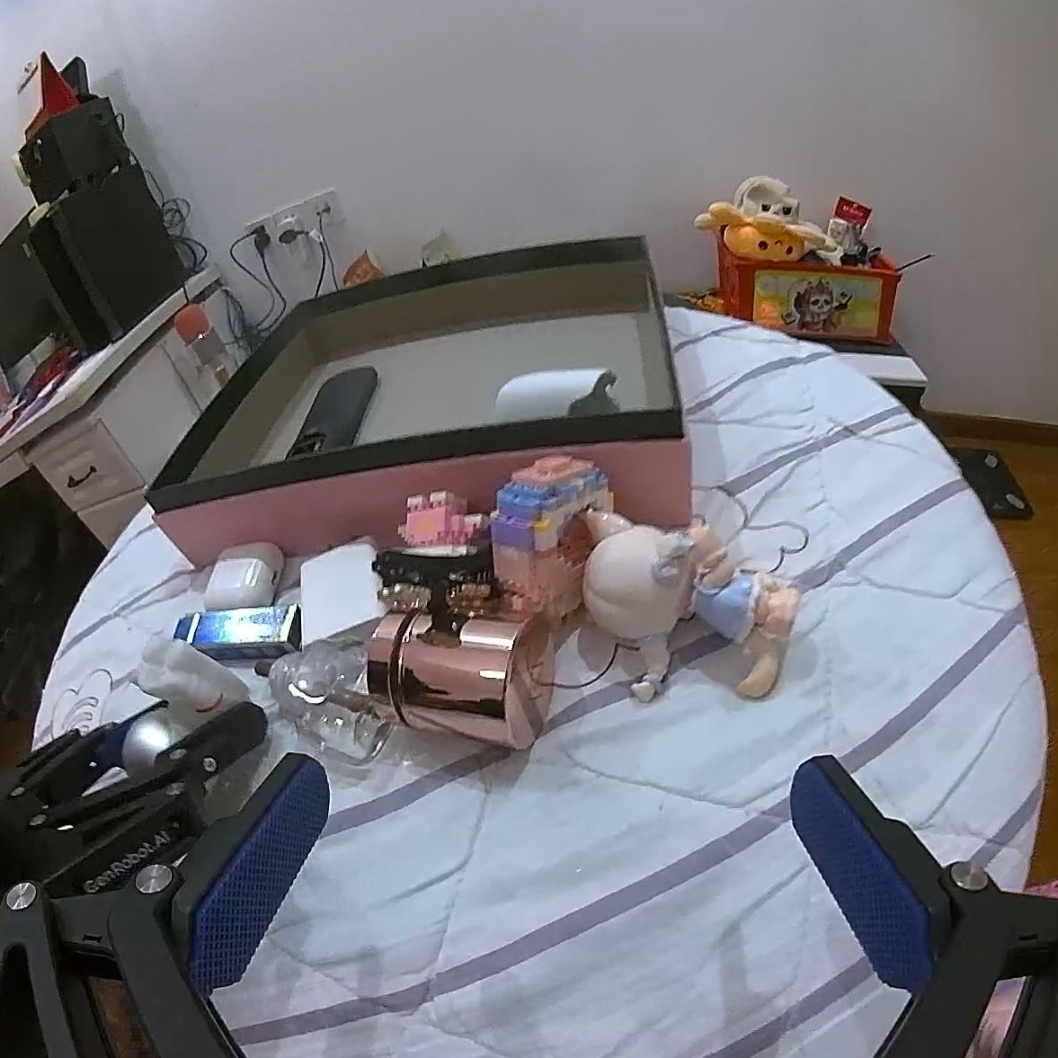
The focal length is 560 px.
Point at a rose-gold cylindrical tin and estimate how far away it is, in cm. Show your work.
Position in the image: (478, 679)
Edge pixels: (457, 733), (461, 619)
Size in the image = sqrt((461 - 457)^2 + (733 - 619)^2) = 114 px
Real size ≈ 3.7 cm
Depth = focal length * real size / size in the image = 560 * 3.7 / 114 = 18.2 cm
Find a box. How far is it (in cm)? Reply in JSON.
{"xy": [823, 301], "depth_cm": 81.2}
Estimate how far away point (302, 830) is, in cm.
9.5
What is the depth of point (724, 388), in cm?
28.8
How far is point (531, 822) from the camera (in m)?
0.170
